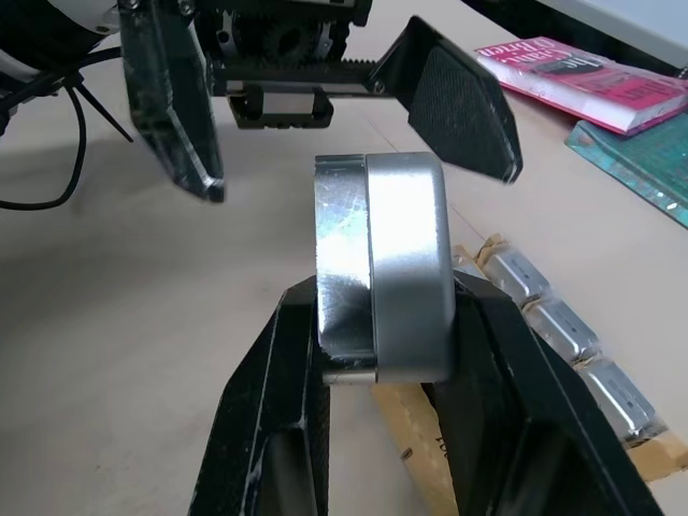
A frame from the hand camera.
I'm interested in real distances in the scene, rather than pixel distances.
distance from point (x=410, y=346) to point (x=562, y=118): 55.9 cm
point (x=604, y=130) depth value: 46.2 cm
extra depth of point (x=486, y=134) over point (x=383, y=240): 4.3 cm
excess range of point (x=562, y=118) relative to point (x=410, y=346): 45.3 cm
